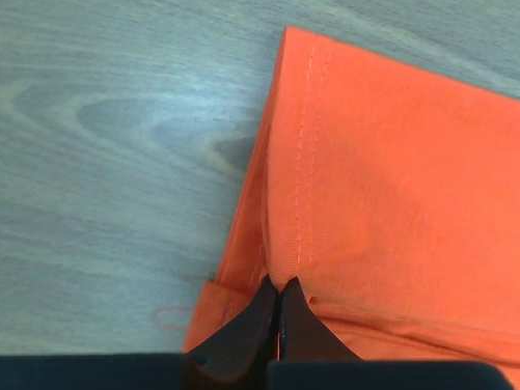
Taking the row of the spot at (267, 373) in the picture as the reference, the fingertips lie above it.
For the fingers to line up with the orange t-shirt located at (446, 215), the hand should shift 65 mm to the right.
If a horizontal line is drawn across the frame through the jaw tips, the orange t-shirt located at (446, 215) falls above it.
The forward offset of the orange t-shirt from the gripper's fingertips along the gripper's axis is 27 mm.
